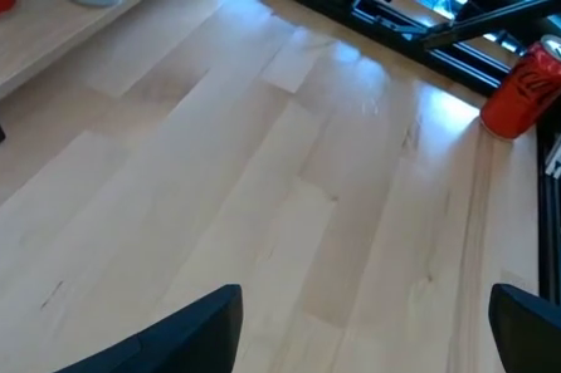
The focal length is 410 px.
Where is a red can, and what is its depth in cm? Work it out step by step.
Pixel: (540, 77)
Edge pixels: (510, 73), (550, 103)
Size in the image = sqrt((550 - 510)**2 + (103 - 73)**2) = 50 px
True size ~ 6.1 cm
Distance from the camera = focal length * true size / size in the image = 410 * 6.1 / 50 = 50.0 cm
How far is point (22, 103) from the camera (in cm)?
35.4
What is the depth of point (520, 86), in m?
0.49
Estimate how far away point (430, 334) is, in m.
0.36
